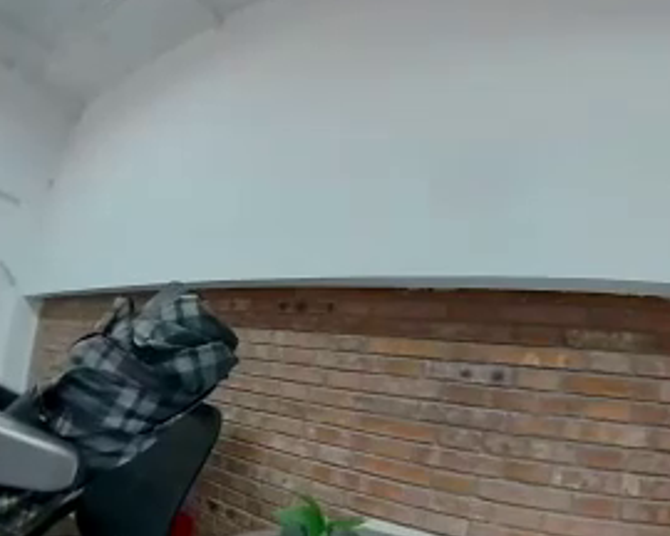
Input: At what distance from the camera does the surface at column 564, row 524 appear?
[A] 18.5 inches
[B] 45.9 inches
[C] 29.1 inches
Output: C
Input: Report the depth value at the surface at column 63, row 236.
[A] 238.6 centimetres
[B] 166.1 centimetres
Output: A
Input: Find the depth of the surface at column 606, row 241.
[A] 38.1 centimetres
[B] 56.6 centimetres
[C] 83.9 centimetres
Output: C
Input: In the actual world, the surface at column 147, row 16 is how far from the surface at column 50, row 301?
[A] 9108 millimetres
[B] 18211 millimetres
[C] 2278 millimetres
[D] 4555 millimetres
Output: C
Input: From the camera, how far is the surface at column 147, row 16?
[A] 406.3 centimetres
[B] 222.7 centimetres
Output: B
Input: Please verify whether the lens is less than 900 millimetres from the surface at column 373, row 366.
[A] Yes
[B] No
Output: B
